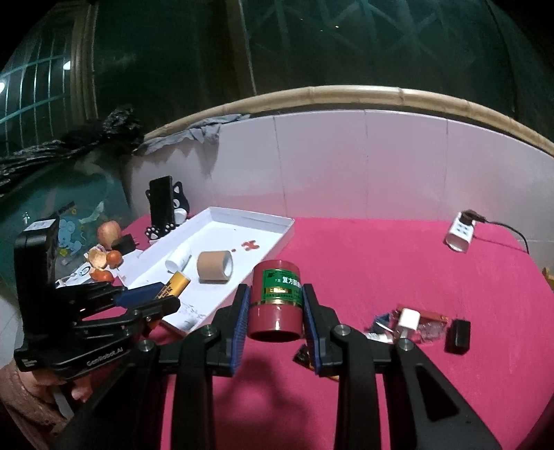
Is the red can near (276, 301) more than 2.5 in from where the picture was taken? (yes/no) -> Yes
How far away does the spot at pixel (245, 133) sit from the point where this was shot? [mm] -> 452 mm
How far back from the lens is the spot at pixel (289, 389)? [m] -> 0.188 m
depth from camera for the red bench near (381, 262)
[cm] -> 33.7 cm
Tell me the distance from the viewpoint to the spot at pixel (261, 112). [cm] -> 44.7 cm
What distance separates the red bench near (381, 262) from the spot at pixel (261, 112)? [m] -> 0.418 m
